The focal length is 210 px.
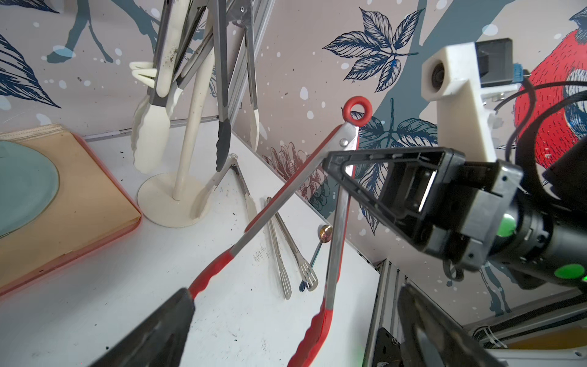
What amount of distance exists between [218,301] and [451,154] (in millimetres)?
390

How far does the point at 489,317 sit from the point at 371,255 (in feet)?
1.08

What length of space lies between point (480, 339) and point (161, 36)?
91.9 centimetres

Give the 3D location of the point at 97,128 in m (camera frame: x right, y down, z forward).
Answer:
(-0.455, -0.110, 0.480)

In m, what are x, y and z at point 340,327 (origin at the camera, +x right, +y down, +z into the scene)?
(0.102, 0.293, 0.436)

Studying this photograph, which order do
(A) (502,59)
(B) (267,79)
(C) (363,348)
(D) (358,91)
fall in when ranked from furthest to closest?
(B) (267,79) → (D) (358,91) → (C) (363,348) → (A) (502,59)

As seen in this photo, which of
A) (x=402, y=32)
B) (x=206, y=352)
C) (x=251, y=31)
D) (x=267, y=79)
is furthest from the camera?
(x=267, y=79)

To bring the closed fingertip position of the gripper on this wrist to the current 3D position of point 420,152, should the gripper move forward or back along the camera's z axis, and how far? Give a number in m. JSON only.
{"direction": "forward", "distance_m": 0.046}

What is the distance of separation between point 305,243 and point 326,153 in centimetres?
42.2

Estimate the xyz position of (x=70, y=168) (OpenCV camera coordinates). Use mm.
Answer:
(-406, -19, 377)

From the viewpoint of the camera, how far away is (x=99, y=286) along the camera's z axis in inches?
11.83

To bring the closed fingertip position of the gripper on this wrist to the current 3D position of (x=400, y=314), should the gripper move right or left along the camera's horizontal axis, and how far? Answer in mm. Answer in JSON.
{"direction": "right", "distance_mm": 49}

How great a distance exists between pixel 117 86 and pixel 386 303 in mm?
836

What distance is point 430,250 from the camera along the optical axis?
5.18 inches

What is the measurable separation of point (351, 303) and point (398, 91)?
0.49 meters

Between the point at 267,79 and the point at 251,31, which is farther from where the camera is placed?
the point at 267,79

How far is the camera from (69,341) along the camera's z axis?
255 mm

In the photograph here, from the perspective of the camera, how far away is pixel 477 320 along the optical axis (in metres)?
0.59

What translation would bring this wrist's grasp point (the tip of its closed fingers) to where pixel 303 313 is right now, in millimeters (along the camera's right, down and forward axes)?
(23, 205, 324)

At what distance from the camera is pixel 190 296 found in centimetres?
9.6

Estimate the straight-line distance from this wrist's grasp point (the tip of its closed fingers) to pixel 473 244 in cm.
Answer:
11.0

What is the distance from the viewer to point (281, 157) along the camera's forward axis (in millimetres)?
743

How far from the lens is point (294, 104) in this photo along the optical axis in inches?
25.60

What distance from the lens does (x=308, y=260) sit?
1.687 ft

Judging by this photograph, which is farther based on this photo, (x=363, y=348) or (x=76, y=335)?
(x=363, y=348)

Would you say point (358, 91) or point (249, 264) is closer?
point (249, 264)

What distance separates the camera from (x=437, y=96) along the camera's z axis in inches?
6.55
